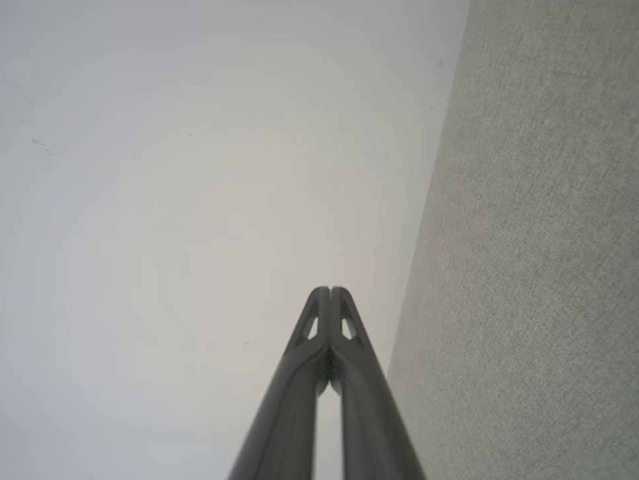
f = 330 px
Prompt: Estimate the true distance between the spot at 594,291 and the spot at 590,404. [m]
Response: Roughly 0.052 m

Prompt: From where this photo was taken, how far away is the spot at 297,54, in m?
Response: Roughly 0.534 m

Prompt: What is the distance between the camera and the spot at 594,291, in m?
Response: Roughly 0.140 m

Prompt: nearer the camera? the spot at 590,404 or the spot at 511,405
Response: The spot at 590,404

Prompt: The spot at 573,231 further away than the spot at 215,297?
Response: No

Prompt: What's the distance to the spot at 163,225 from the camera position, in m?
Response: Roughly 0.632 m

